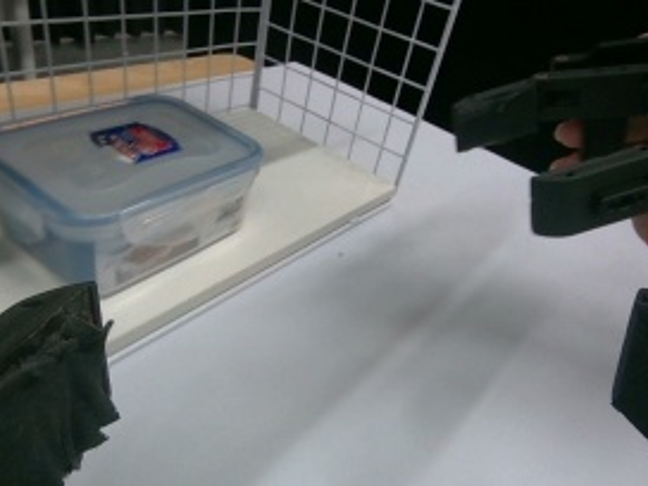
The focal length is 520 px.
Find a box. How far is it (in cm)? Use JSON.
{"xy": [117, 182], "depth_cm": 23.1}
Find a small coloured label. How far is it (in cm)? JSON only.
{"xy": [139, 141], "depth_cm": 26.2}
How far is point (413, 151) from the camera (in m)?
0.493
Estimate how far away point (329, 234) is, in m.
0.348
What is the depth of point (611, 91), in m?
0.226
